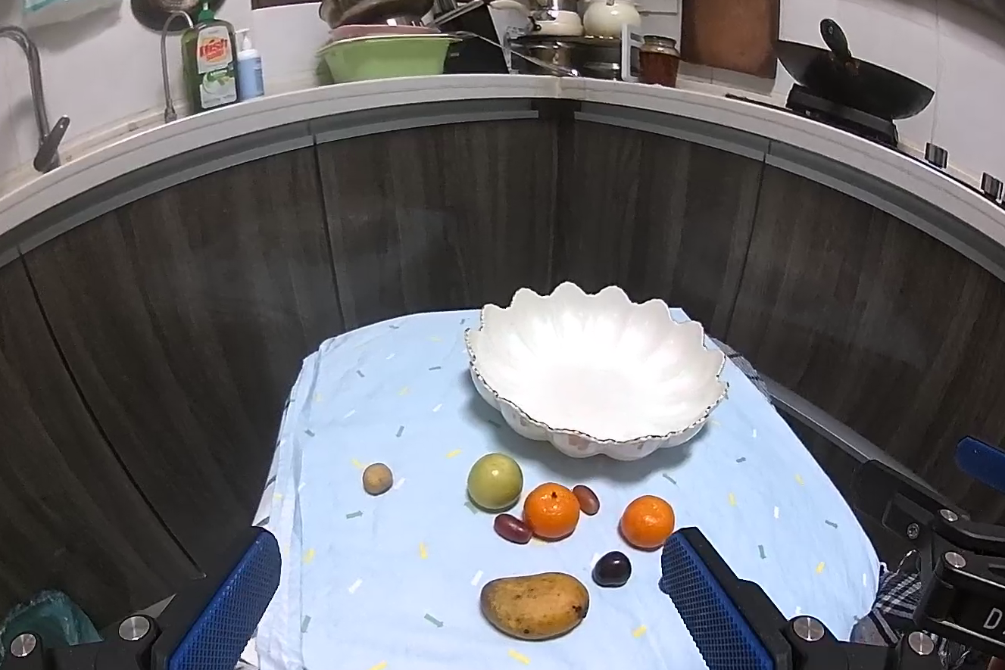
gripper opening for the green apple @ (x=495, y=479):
4.6 centimetres
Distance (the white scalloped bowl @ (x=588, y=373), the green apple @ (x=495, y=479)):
22.0 centimetres
